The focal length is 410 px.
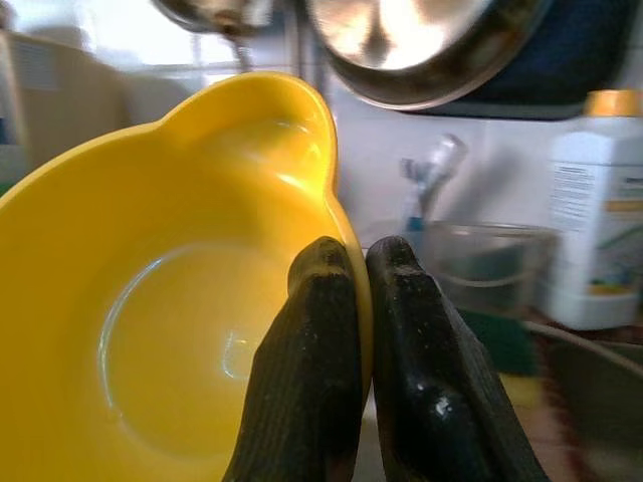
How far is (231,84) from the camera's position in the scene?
11.8 cm

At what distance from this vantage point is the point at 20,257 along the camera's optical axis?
0.118 meters

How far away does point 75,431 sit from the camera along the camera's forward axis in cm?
12.3

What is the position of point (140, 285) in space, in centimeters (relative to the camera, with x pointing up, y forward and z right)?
(-1.8, 14.4, -6.5)

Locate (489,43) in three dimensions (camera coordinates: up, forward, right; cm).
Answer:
(18.6, 38.6, 16.2)

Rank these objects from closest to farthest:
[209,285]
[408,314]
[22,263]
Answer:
1. [408,314]
2. [22,263]
3. [209,285]

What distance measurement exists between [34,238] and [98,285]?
0.026m

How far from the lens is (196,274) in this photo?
145 mm

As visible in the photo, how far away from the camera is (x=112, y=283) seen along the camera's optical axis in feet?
0.462

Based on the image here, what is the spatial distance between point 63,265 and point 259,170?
0.070 m

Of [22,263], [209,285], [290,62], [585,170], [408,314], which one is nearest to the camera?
[408,314]

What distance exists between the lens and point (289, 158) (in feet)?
0.437

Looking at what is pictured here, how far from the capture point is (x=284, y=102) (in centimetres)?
12.5

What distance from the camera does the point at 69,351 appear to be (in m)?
0.131

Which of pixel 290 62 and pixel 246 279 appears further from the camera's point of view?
pixel 290 62

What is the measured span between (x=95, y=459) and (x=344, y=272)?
0.103 m

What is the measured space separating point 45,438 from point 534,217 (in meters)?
0.490

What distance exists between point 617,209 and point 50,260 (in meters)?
0.423

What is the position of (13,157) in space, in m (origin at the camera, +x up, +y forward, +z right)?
(0.079, 0.398, -0.304)

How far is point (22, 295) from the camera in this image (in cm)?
12.1

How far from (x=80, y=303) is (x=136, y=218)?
34 mm

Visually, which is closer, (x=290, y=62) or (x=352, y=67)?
(x=352, y=67)

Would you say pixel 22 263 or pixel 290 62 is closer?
pixel 22 263
